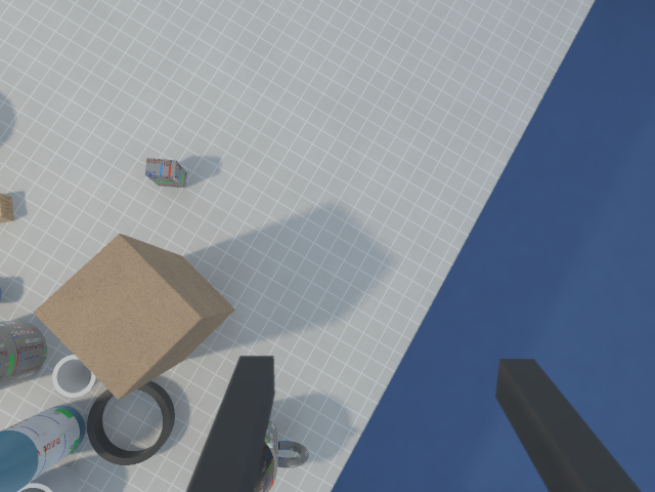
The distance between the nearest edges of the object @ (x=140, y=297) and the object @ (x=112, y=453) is 0.039 meters.
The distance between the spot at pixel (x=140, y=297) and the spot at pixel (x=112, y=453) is 0.276 meters.
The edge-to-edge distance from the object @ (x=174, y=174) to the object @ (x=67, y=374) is 0.210 meters.
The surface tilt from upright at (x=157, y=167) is 90 deg.
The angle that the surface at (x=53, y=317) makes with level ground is 0 deg.
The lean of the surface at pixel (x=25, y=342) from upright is 0 deg.
